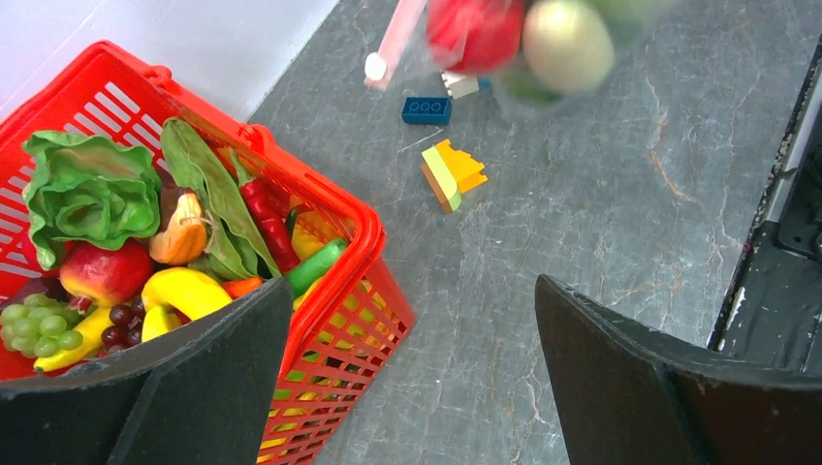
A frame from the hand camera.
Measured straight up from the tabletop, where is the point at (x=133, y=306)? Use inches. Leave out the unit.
5.4
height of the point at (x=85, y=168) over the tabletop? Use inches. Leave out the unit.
9.3
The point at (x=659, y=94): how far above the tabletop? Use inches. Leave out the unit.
0.0
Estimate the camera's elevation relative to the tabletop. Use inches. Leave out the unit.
17.9
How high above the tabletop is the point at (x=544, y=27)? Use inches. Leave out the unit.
9.4
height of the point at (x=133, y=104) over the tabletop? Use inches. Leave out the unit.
6.8
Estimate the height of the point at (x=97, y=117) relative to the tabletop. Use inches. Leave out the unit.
7.5
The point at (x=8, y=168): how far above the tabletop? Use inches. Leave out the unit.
8.5
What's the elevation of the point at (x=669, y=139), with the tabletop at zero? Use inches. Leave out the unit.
0.0
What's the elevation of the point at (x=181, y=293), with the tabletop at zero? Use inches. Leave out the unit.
7.1
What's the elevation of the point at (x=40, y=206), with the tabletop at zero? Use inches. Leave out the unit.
9.6
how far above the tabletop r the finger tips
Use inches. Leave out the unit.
12.5
